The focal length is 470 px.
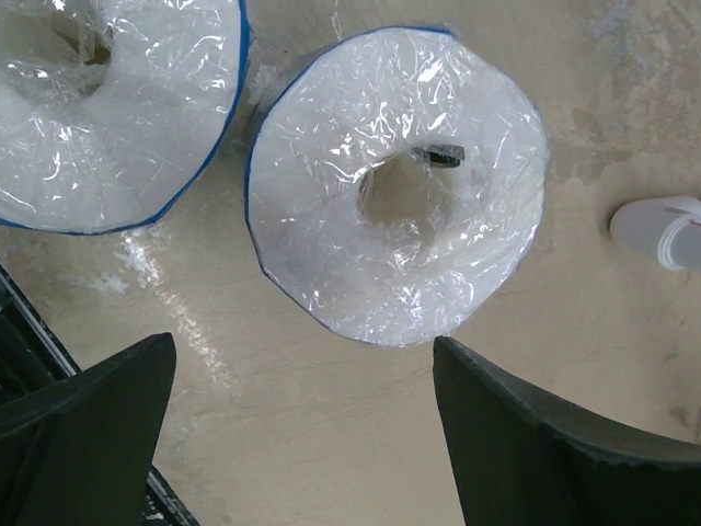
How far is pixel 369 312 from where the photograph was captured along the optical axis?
0.580 ft

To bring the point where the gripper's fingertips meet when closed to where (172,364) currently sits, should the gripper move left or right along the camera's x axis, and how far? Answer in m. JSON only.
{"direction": "left", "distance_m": 0.040}

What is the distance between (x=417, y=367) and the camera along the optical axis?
1.052 feet

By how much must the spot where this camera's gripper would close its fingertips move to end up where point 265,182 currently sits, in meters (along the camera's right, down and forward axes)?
(-0.012, -0.051, 0.005)

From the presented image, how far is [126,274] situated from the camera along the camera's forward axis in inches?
10.00

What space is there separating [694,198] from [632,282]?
66 mm

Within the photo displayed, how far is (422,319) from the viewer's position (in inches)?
7.22

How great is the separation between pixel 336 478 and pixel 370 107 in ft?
0.912

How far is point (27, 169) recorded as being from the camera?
5.22 inches

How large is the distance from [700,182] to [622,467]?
0.339 m

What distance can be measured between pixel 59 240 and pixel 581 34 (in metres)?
0.305

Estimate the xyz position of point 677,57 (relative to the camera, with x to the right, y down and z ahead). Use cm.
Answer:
(19.2, -12.1, 28.7)

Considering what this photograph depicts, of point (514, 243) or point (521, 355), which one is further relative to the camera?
point (521, 355)

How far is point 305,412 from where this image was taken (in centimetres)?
31.3

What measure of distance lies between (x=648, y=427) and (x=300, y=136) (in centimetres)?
39.8

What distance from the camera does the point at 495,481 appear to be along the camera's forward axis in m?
0.096

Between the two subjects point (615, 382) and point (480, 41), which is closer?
point (480, 41)

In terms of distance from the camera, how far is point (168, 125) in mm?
139

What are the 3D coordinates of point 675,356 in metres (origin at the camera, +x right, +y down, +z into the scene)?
(0.249, 0.072, 0.373)

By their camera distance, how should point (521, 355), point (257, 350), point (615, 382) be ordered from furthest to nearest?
point (615, 382) → point (521, 355) → point (257, 350)

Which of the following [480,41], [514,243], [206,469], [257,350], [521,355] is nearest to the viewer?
[514,243]

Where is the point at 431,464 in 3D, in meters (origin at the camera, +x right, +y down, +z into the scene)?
(0.059, 0.150, 0.354)

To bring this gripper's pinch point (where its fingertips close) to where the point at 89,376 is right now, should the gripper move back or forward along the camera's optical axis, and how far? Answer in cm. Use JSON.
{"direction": "back", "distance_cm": 4.7}

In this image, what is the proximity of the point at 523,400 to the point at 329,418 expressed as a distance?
0.244m

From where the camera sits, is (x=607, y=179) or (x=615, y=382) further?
(x=615, y=382)

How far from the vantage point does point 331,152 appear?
0.153m

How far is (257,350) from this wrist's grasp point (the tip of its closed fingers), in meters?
0.150
